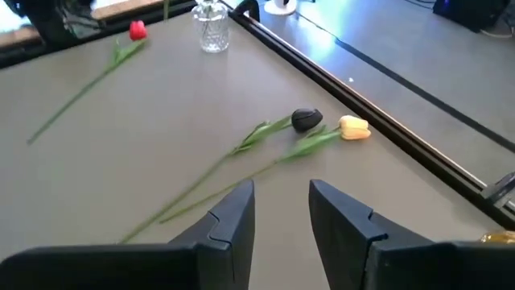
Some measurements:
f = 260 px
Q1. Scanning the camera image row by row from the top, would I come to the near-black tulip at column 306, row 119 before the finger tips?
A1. Yes.

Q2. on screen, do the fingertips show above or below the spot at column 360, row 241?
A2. The fingertips appear above the spot at column 360, row 241 in the camera image.

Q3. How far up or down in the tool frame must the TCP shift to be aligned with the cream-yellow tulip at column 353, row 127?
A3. It's 55 millimetres down in the gripper's frame.

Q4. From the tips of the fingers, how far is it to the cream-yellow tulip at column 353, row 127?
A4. Distance is 305 millimetres.

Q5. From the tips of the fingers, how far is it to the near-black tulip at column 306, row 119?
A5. Distance is 294 millimetres.

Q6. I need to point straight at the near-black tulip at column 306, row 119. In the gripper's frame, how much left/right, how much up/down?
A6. You'd move 54 millimetres right and 46 millimetres down.

